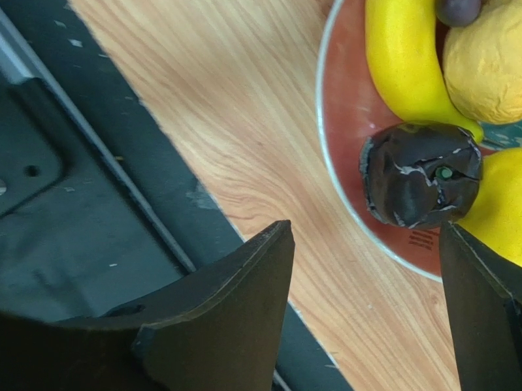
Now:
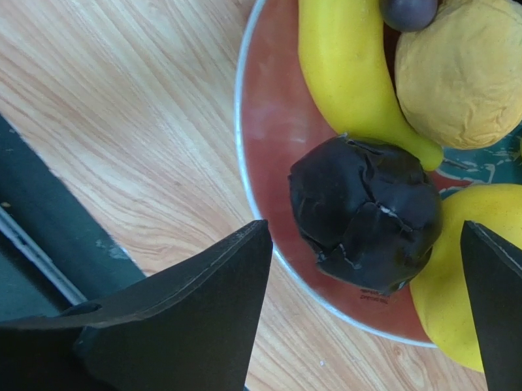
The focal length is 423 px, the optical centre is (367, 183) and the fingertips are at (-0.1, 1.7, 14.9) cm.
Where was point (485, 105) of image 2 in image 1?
[517, 82]
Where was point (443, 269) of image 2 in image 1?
[483, 210]
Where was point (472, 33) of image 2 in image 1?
[510, 26]
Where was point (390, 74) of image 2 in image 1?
[439, 60]
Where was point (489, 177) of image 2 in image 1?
[519, 146]
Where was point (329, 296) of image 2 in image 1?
[386, 240]
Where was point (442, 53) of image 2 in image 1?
[485, 41]
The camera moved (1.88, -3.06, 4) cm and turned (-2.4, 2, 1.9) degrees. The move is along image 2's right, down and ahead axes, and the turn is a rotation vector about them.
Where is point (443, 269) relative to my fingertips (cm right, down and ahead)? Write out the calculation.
Match in image 1: (483, 210)
Lens distortion: small
Corrected for the turn = (483, 210) rotated by (2.4, -2, -1.9) degrees = (468, 189)
Disparity in y = 189 - 269 = -80 px
Pixels from centre = 189 - 183 = 6 px
Depth = (focal length * move down - pixels from centre * move ahead) / disparity = (423 * (-3.06) - 6 * 4) / (-80) = (-1294.38 - 24) / (-80) = -1318.38 / (-80) = 16.5 cm
Right of the camera = (x - centre x) * depth / focal length = (443 - 367) * 16.5 / 423 = 3.0 cm
Down from the camera = (y - centre y) * depth / focal length = (269 - 183) * 16.5 / 423 = 3.4 cm
Offset = (right, down, depth) - fingertips = (3.0, 3.4, 16.5) - (-0.1, 1.7, 14.9) = (3.1, 1.7, 1.6) cm
Is that point where the fingertips would close? no
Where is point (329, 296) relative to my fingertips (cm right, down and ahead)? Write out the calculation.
Match in image 1: (386, 240)
Lens distortion: small
Corrected for the turn = (386, 240) rotated by (2.4, -2, -1.9) degrees = (373, 222)
Disparity in y = 222 - 296 = -74 px
Pixels from centre = 222 - 183 = 39 px
Depth = (focal length * move down - pixels from centre * move ahead) / disparity = (423 * (-3.06) - 39 * 4) / (-74) = (-1294.38 - 156) / (-74) = -1450.38 / (-74) = 19.6 cm
Right of the camera = (x - centre x) * depth / focal length = (329 - 367) * 19.6 / 423 = -1.8 cm
Down from the camera = (y - centre y) * depth / focal length = (296 - 183) * 19.6 / 423 = 5.2 cm
Offset = (right, down, depth) - fingertips = (-1.8, 5.2, 19.6) - (-0.1, 1.7, 14.9) = (-1.7, 3.5, 4.7) cm
Is that point where the fingertips would close? no
